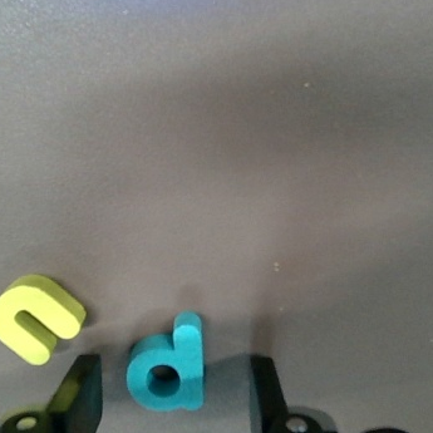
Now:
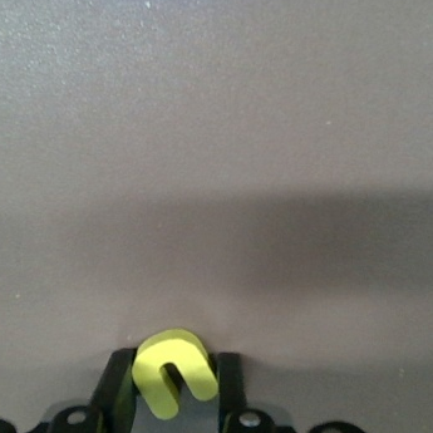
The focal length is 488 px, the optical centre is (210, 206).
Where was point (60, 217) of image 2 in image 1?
out of view
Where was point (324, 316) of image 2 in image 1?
[175, 230]
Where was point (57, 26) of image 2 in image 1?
out of view
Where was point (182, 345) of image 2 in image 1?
[29, 290]
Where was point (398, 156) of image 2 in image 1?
[206, 38]
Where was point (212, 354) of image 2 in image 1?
[74, 291]
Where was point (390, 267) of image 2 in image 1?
[231, 164]
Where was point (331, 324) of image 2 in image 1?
[185, 236]
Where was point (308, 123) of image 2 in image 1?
[97, 23]
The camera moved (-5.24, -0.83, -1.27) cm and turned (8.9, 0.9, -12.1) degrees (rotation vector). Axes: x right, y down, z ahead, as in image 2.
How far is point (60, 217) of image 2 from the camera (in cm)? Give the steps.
In image 1: out of view, so can't triangulate
Depth ≈ 15.4 cm
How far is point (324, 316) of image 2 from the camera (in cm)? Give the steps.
In image 1: (175, 230)
Lens distortion: small
Without the rotation = (175, 230) rotated by (-8.9, -0.9, 12.1) degrees = (154, 298)
Parallax in x = 154 − 324 = -170 px
Pixels from centre = 154 − 210 = -56 px
Depth = (focal length × move right − pixels from centre × move ahead) ÷ parallax = (488 × (-5.24) − (-56) × (-1.27)) ÷ (-170) = (-2557.12 − 71.12) ÷ (-170) = -2628.24 ÷ (-170) = 15.5 cm
